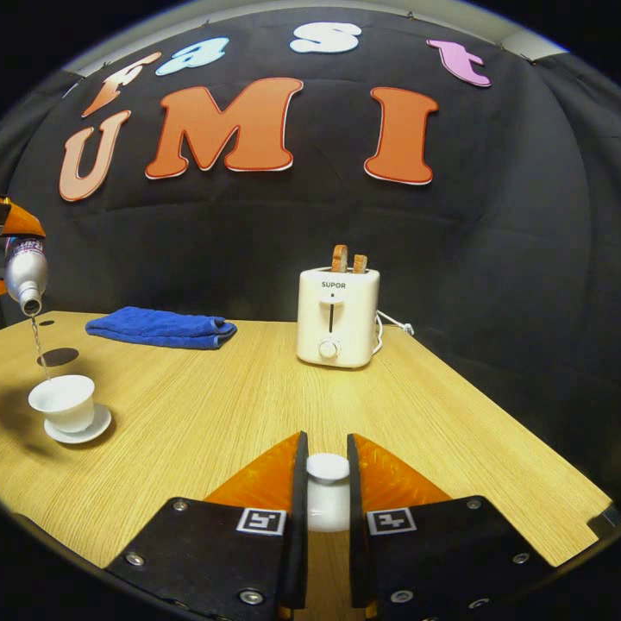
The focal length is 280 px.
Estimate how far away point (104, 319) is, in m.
0.509
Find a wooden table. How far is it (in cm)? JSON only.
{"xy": [218, 414], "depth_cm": 28.3}
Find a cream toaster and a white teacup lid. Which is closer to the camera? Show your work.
Cream toaster: pixel (335, 316), depth ≈ 42.1 cm
White teacup lid: pixel (327, 492), depth ≈ 9.6 cm
Comparison: 9.6 < 42.1
Answer: white teacup lid
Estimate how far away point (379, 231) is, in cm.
60.2
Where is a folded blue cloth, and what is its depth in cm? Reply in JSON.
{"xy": [160, 328], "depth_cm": 50.8}
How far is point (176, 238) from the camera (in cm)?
58.2
